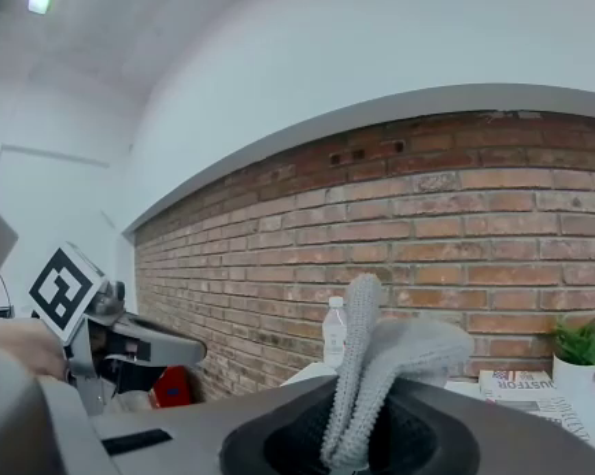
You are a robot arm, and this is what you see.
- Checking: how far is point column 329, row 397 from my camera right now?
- Around 2.6in.
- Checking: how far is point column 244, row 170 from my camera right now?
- Around 35.6in.
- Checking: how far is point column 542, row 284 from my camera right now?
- Around 9.7in.
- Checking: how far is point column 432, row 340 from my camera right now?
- Around 3.1in.
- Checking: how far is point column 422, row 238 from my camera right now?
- Around 17.4in.
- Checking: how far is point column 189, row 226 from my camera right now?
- Around 46.2in.
